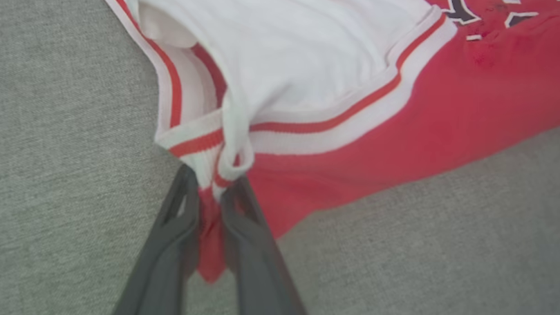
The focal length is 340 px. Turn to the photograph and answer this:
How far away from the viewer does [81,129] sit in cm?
13.9

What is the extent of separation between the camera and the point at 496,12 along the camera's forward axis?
0.708 feet

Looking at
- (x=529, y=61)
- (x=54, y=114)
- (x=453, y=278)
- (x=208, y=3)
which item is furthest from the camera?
(x=529, y=61)

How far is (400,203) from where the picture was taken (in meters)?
0.169

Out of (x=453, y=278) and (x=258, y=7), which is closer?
(x=258, y=7)

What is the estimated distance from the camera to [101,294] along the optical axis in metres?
0.125

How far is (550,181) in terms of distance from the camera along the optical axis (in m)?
0.196

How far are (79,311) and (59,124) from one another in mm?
79

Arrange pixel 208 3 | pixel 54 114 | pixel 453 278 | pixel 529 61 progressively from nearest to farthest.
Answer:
1. pixel 208 3
2. pixel 54 114
3. pixel 453 278
4. pixel 529 61

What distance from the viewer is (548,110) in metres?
0.189

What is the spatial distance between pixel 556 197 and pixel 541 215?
1.6 centimetres

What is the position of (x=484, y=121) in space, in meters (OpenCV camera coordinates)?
(0.098, -0.018, 0.177)

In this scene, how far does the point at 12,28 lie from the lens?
0.478ft

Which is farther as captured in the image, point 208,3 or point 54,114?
point 54,114

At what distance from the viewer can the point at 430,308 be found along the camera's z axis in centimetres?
16.1

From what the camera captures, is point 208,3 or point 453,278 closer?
point 208,3

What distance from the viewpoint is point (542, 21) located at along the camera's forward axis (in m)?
0.216

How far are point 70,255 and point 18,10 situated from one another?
12.6 cm

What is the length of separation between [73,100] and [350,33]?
12.3 cm

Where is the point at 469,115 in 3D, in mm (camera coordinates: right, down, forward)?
(90, -20, 175)

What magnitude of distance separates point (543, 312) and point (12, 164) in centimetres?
25.3

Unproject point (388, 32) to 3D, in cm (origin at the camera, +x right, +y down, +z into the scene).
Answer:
(4.6, -5.3, 14.9)

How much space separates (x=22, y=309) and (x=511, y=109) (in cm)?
23.5
